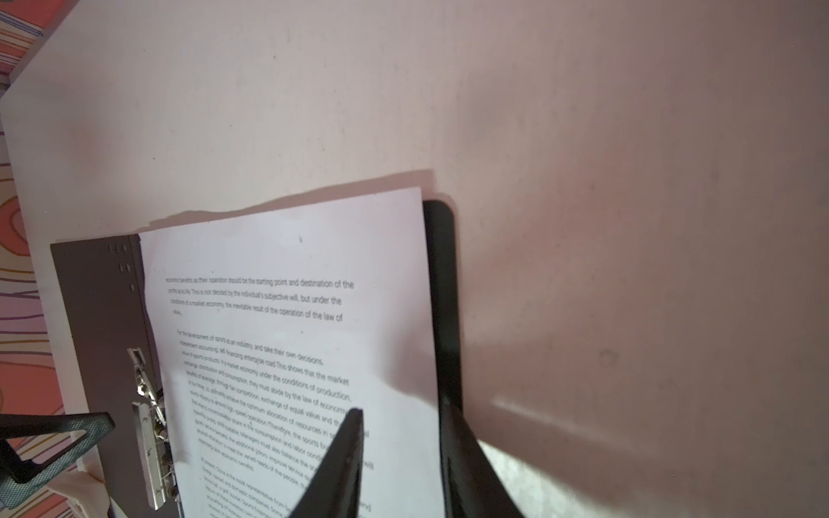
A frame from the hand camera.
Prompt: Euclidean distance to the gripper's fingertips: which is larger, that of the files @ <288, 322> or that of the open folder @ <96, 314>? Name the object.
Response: the open folder

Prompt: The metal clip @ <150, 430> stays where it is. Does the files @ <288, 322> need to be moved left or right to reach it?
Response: left

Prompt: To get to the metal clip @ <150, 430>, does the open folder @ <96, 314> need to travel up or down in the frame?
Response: down

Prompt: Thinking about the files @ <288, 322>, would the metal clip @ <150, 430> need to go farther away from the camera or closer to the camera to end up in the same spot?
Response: closer

